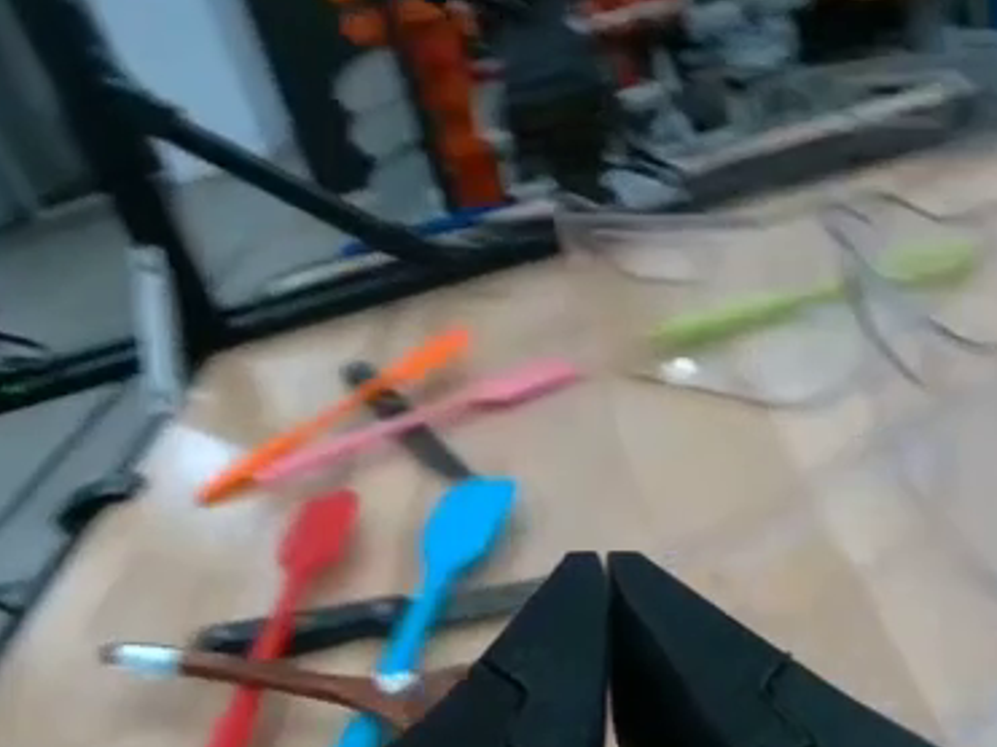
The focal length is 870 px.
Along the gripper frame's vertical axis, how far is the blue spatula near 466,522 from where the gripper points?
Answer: down: 0.128 m
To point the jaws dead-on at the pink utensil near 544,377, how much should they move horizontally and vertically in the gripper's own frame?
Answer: right: 0.007 m / down: 0.102 m
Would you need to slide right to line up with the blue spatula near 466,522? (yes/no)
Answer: no
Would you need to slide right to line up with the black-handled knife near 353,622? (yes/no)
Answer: no
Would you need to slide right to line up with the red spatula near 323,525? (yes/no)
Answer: no
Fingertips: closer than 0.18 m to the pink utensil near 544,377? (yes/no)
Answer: no
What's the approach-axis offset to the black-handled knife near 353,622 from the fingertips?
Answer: 0.231 m
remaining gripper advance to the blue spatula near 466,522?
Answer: 0.278 m
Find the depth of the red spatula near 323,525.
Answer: 0.442 m
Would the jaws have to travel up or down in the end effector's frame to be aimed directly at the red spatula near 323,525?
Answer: down
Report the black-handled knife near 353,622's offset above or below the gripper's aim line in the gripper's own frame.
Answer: down: 0.154 m
